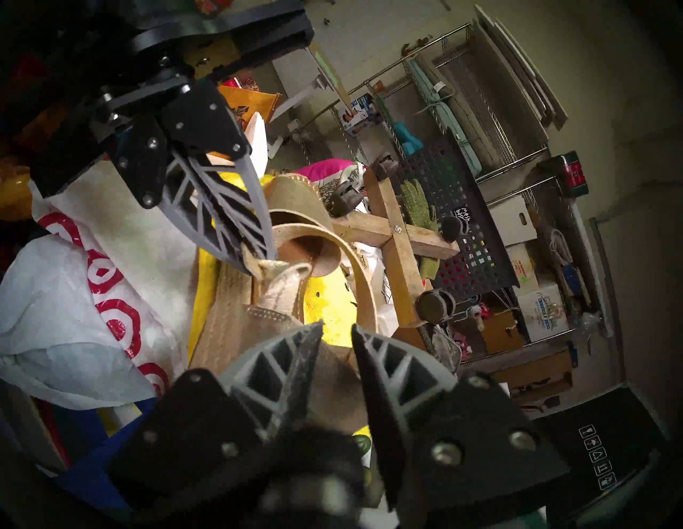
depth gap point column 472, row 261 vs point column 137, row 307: 56.5 centimeters
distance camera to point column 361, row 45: 243.9 centimeters
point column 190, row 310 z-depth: 19.1 centimeters
